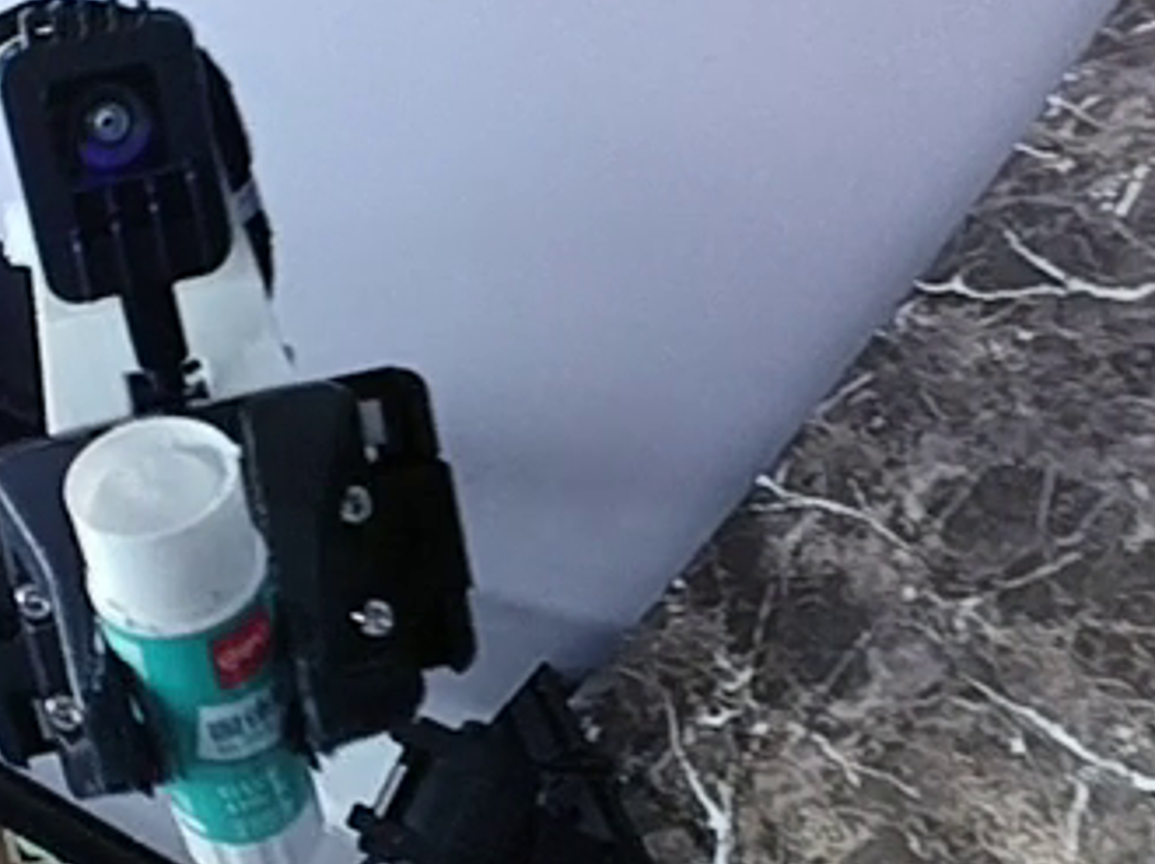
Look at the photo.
The small white cap at [152, 491] measures 2 centimeters across.
The small white cap at [152, 491] lies at roughly 14 centimeters from the camera.
